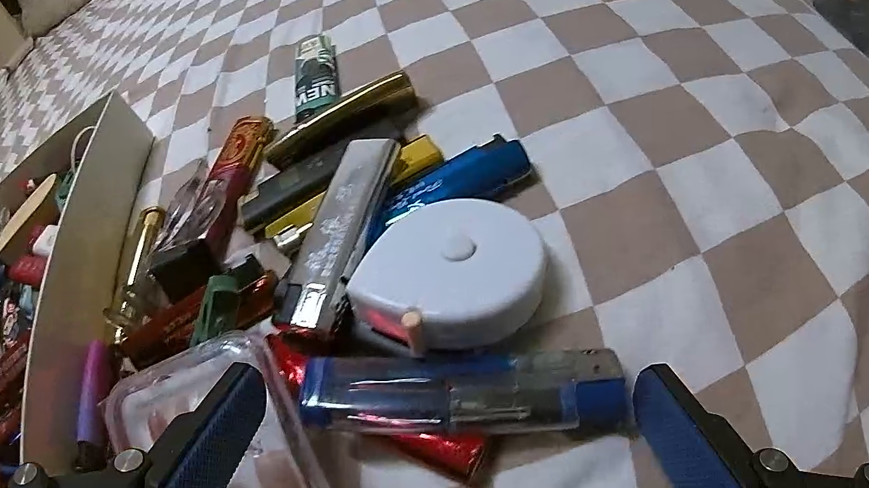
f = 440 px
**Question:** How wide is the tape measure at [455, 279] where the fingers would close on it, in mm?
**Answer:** 57 millimeters

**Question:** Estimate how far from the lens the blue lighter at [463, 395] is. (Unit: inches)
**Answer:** Its depth is about 4.1 inches.

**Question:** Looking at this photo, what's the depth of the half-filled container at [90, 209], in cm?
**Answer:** It's 17.4 centimeters away.

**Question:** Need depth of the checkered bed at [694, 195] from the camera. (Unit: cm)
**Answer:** The depth is 13.3 centimeters.

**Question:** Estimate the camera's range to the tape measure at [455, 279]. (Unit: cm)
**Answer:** Somewhere near 11.8 centimeters.

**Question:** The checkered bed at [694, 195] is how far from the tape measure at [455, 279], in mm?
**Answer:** Approximately 87 millimeters.

